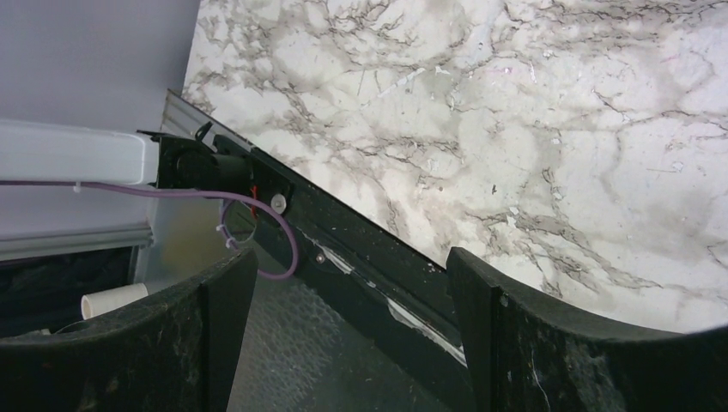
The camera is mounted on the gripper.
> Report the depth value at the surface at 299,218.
Approx. 19.6 in
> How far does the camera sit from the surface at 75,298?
Approx. 29.6 in
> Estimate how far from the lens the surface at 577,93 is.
Approx. 11.7 in
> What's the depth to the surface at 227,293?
Approx. 4.6 in
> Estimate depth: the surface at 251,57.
Approx. 21.5 in
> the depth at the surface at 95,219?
Approx. 27.6 in
